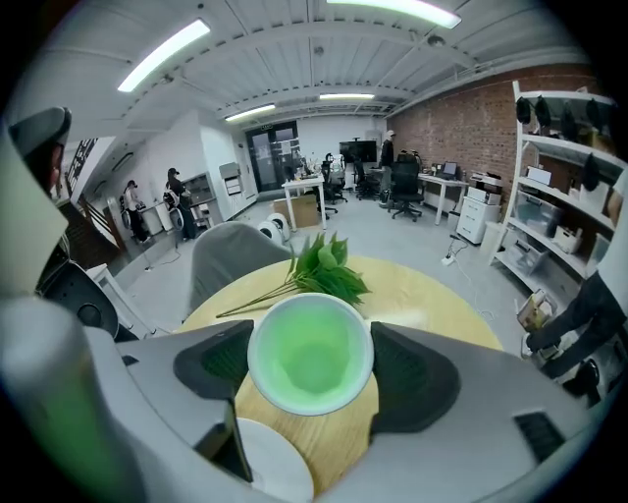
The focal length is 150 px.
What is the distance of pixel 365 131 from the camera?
13.726ft

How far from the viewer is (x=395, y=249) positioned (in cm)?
173.8

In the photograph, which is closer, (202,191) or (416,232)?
(416,232)

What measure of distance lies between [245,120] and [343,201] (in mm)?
3994

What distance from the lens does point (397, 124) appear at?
3328 millimetres

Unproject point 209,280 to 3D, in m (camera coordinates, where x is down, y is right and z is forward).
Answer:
(0.119, -0.402, 0.511)

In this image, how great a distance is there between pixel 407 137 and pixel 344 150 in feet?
6.80

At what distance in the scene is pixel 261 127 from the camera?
4.18 metres

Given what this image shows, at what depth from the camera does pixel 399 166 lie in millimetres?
2343

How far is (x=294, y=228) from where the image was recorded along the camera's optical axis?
95.07 inches

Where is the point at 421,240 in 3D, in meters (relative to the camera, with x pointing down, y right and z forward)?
(-0.143, 1.561, 1.821)

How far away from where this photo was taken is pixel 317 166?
383.0 cm

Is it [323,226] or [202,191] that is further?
[202,191]

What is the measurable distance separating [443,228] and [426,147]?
7.112ft

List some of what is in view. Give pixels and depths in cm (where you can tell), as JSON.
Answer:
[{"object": "cup", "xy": [310, 354], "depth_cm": 9.7}, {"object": "plate", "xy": [271, 467]}, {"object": "leaves", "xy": [323, 269], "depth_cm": 24.6}]

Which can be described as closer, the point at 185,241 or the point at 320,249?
the point at 320,249

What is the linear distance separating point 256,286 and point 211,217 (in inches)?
135.80

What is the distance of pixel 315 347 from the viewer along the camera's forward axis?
0.10 meters
